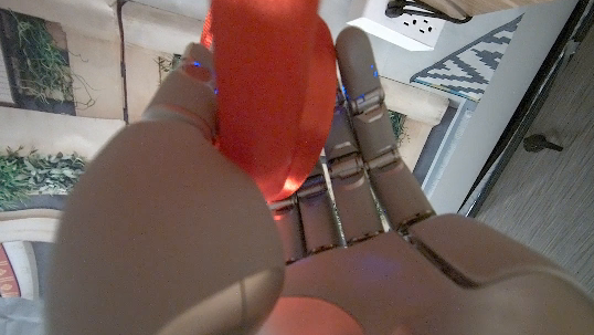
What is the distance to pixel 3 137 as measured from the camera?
37.7 centimetres

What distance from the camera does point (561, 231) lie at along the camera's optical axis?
43.00 inches

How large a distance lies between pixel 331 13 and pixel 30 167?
1.865ft

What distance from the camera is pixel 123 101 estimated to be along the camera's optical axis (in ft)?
1.392

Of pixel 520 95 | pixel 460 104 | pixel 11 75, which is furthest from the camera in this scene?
pixel 520 95

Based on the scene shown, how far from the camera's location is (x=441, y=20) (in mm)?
403

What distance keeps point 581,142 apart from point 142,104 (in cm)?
158.3

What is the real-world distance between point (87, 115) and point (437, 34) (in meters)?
0.588

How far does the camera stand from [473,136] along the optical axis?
131.0 centimetres

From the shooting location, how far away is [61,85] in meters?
0.385

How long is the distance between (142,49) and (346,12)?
1.125 ft

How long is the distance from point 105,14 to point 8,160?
0.894 ft

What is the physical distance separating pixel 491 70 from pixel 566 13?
3.606ft

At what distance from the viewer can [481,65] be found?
0.544m

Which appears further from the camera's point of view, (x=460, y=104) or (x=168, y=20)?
(x=460, y=104)

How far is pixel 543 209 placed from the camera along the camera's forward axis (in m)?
1.151

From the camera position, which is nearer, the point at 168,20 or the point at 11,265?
the point at 168,20

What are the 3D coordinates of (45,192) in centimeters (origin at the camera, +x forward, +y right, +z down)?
(43.8, -46.8, 4.4)

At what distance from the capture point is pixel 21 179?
407 mm

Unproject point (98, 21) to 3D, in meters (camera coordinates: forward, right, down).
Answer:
(0.380, -0.303, -0.203)

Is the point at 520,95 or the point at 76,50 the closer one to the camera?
the point at 76,50

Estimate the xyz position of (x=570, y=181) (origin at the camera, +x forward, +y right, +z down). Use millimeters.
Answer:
(1084, 1157, 61)

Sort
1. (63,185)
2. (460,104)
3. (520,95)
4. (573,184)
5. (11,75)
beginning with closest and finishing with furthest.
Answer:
(11,75), (63,185), (460,104), (573,184), (520,95)
